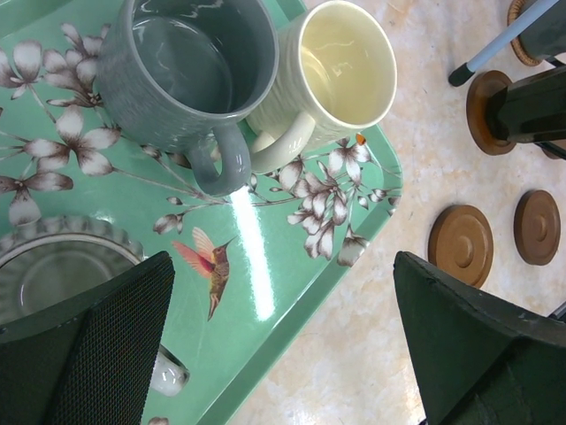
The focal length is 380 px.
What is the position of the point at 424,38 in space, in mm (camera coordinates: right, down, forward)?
(163, -200, 438)

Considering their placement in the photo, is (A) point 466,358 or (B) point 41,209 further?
(B) point 41,209

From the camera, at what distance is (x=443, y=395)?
10.3cm

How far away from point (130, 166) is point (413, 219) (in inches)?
11.78

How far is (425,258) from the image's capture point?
435mm

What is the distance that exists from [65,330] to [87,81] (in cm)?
23.0

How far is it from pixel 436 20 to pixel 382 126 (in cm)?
16.3

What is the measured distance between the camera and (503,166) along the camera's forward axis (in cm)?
51.7

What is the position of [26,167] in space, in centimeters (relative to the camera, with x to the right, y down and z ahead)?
(-16.2, -2.8, 24.0)

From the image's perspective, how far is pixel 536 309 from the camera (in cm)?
55.7

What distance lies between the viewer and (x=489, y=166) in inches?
19.71

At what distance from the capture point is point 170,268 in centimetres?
14.6

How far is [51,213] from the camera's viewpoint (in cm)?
24.6

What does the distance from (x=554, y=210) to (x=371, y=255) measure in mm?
361

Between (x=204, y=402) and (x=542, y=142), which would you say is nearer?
(x=204, y=402)

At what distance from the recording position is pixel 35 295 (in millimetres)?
235

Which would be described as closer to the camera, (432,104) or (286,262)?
(286,262)

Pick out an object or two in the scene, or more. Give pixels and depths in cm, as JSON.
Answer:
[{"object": "ribbed grey cup", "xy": [34, 270], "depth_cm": 23.2}, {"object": "brown coaster", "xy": [478, 116], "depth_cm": 47.5}]
